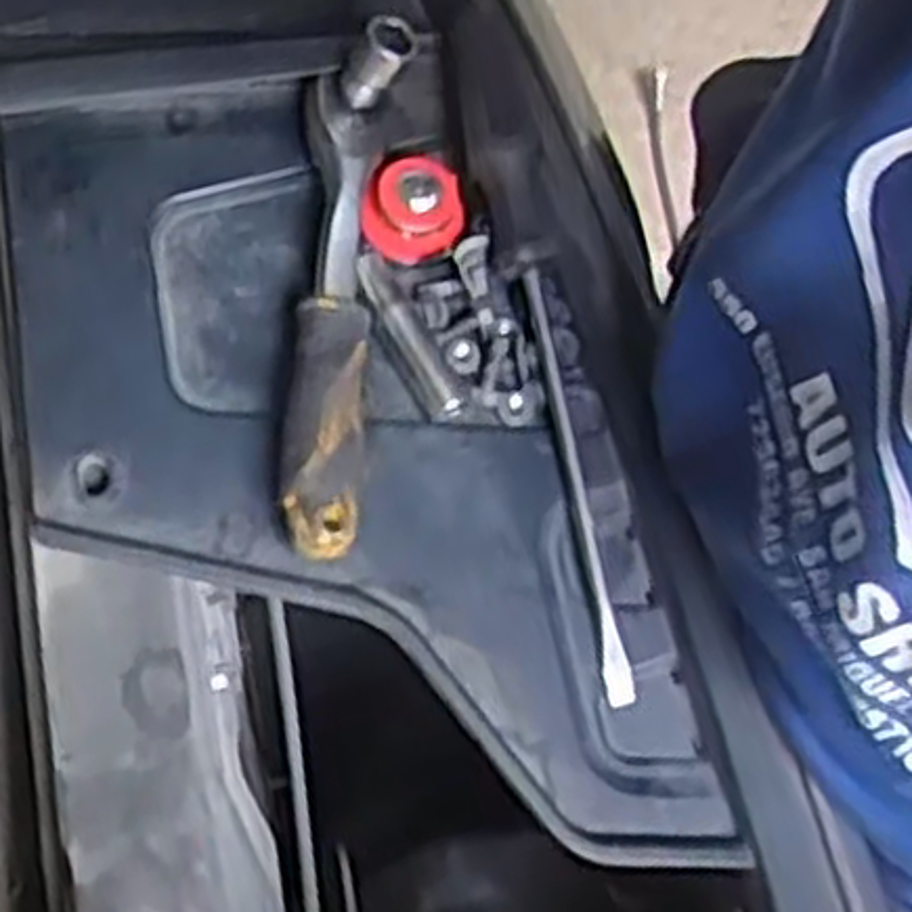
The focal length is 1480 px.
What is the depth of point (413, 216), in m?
0.523
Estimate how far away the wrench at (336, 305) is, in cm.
49.8
